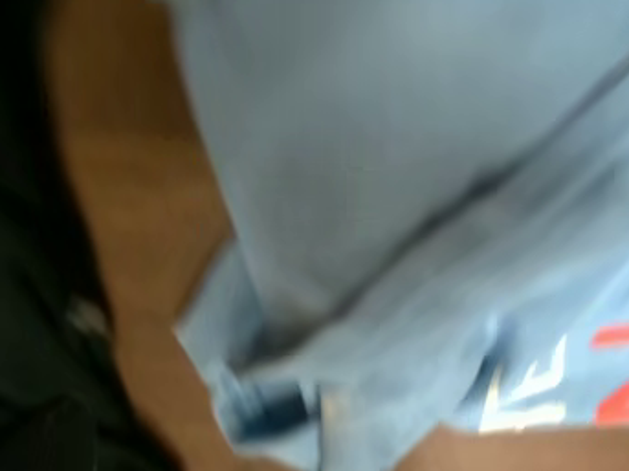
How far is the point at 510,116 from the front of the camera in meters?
0.174

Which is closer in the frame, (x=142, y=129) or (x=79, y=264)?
(x=142, y=129)

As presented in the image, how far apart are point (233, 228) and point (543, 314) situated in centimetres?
11.6

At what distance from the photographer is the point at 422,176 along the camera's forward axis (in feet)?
0.622

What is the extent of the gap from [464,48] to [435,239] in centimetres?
6.5

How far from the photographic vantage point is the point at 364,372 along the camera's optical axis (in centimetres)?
23.8

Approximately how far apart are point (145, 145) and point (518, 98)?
119 mm

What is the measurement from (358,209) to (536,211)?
0.194 ft

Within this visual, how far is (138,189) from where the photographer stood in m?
0.209

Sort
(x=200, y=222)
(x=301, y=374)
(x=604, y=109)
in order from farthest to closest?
(x=301, y=374)
(x=200, y=222)
(x=604, y=109)

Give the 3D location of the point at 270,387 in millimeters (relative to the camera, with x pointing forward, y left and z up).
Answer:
(248, 17, -62)

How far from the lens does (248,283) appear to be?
224 mm

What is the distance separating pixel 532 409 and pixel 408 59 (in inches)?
6.05

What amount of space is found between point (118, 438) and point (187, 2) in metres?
0.186

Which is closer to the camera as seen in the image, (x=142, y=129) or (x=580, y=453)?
(x=142, y=129)

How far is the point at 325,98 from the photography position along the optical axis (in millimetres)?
181

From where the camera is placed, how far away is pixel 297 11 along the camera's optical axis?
168mm

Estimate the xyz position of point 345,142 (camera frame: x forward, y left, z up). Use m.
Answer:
(0.188, -0.010, 0.030)

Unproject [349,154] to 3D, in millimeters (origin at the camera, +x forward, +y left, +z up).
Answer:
(190, -12, 26)

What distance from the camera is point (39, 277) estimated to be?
208 millimetres

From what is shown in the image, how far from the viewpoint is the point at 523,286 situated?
206 millimetres

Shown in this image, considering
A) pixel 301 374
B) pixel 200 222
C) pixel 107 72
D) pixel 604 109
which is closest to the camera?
pixel 604 109

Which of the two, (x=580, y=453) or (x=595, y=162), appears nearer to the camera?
(x=595, y=162)
